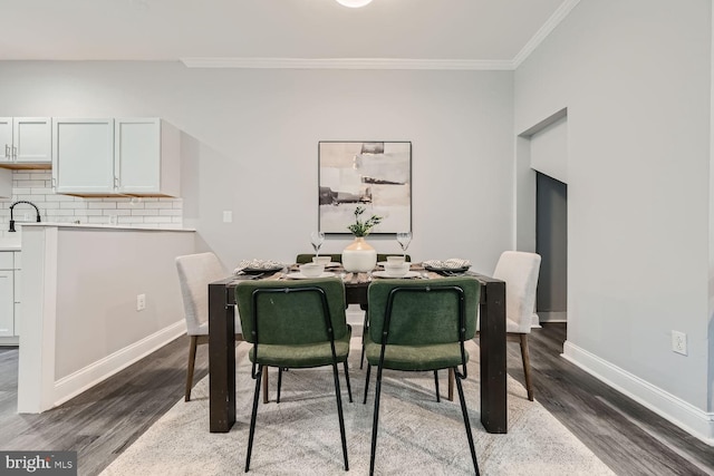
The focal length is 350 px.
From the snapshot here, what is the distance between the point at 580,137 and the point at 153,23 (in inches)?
141

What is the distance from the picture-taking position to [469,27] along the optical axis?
9.78 ft

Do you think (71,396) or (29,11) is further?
(29,11)

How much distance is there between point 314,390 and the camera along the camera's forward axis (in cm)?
212

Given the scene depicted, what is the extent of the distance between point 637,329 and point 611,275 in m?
0.37

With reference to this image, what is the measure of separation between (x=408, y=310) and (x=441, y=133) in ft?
8.93

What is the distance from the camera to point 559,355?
2.76 metres

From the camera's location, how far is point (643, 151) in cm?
199

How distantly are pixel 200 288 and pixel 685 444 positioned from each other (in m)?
2.52

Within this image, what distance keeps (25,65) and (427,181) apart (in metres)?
4.28

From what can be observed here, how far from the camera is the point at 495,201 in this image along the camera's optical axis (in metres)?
3.65

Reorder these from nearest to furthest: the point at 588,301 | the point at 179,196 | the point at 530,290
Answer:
the point at 530,290, the point at 588,301, the point at 179,196

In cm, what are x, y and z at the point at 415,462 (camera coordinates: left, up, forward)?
(-24, -94, 144)

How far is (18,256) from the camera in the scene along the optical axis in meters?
2.88

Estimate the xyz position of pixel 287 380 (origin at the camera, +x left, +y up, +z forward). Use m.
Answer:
(0.46, -0.94, 2.27)

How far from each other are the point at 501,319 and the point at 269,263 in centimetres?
130

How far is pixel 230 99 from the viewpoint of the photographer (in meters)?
3.60

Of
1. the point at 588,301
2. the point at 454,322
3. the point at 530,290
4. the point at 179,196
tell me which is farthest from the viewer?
the point at 179,196

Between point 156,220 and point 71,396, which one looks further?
point 156,220

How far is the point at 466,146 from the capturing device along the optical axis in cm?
364

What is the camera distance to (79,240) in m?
2.13

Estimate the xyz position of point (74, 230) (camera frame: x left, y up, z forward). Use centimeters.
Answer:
(170, 5, 208)

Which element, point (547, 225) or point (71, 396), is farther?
point (547, 225)
